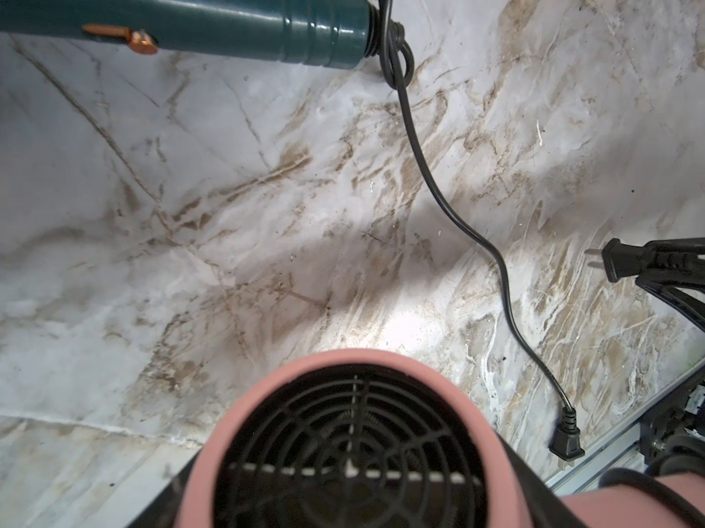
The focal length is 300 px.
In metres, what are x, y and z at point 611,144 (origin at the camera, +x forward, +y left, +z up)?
(0.256, -0.223, 0.096)

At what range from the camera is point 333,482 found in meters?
0.067

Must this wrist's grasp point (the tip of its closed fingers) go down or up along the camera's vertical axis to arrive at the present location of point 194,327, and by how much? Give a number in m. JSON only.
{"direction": "up", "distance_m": 0.021}

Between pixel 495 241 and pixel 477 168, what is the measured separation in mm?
53

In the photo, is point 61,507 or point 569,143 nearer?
point 61,507

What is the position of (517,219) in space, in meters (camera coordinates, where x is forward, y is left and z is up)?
(0.230, -0.128, 0.032)

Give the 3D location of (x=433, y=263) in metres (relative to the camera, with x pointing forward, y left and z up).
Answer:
(0.209, -0.057, 0.000)

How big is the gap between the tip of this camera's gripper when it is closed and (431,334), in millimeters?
135

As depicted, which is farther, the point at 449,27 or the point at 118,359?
the point at 449,27

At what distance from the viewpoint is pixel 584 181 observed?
250 mm

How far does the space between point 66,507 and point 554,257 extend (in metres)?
0.356

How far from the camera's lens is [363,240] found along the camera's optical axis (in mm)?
188

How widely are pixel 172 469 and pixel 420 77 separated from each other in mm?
262

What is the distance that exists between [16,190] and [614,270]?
1.118 ft

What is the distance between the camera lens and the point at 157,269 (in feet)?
0.496

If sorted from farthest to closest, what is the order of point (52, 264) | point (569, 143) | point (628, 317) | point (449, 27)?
point (628, 317)
point (569, 143)
point (449, 27)
point (52, 264)

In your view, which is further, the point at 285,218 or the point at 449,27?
the point at 449,27

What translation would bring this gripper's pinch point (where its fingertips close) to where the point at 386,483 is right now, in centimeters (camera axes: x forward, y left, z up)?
(-2.7, -0.7, 0.7)

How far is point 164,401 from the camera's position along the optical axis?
160 mm

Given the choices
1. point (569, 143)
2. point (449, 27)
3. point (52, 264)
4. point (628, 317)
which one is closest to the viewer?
point (52, 264)

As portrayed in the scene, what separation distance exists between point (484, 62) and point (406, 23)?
61 mm

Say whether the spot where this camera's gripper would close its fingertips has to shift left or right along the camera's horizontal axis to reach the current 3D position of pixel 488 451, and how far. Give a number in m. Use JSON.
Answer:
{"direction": "right", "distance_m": 0.027}

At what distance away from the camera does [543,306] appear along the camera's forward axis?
25.4cm

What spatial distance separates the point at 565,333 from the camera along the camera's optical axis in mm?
268

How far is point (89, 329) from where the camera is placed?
0.144m

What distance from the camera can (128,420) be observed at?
0.507ft

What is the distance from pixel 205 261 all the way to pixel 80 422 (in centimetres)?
9.7
